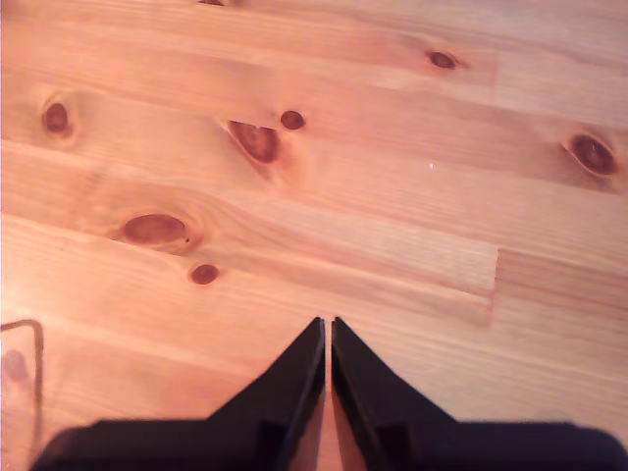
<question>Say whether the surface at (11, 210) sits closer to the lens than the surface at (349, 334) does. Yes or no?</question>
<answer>no</answer>
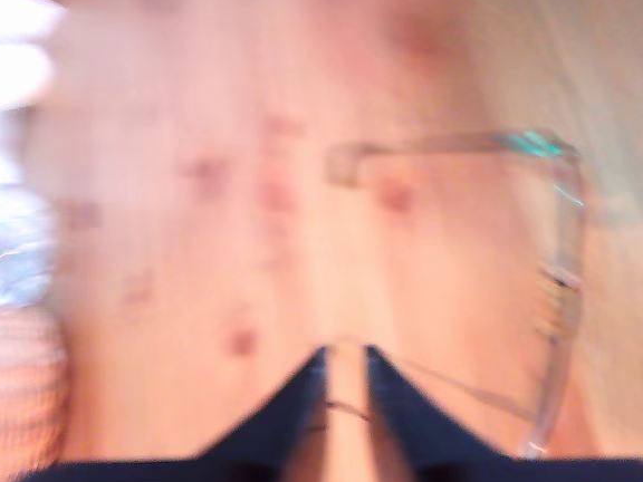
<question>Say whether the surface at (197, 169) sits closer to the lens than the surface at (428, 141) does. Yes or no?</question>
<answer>no</answer>
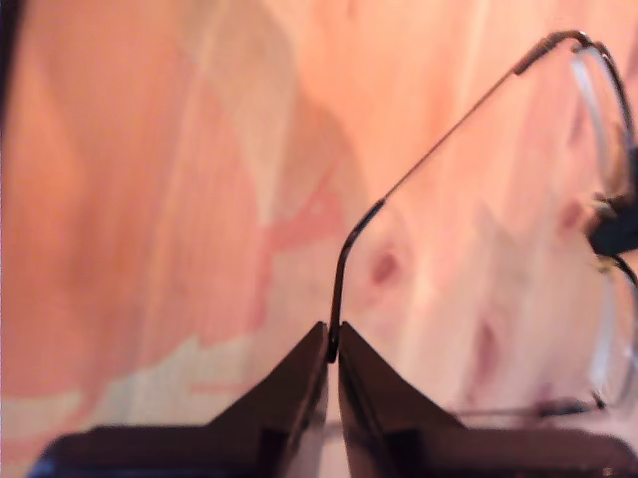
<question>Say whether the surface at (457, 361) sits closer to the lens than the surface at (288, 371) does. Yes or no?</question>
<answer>no</answer>
